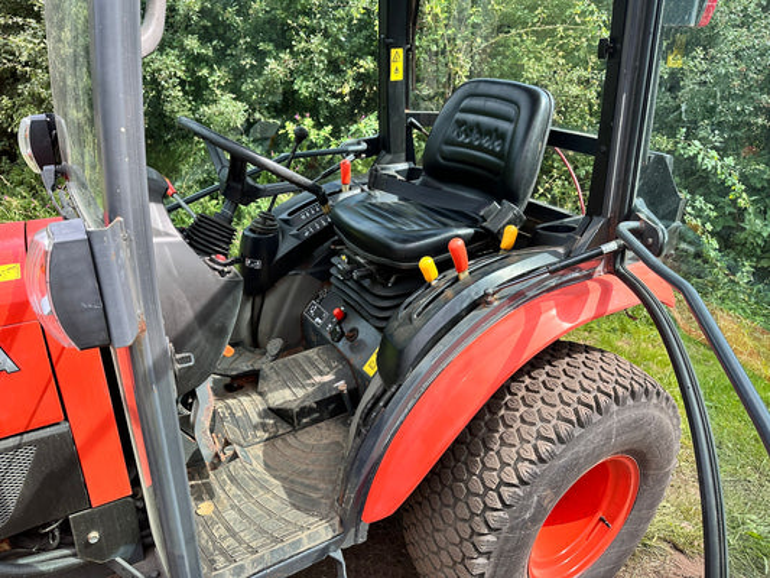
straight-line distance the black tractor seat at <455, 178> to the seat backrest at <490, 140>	0.18 m
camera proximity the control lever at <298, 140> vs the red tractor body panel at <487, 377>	the red tractor body panel
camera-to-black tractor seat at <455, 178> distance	2.59 m
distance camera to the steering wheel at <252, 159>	2.31 m
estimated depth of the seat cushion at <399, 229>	2.38 m
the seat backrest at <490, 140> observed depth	2.46 m
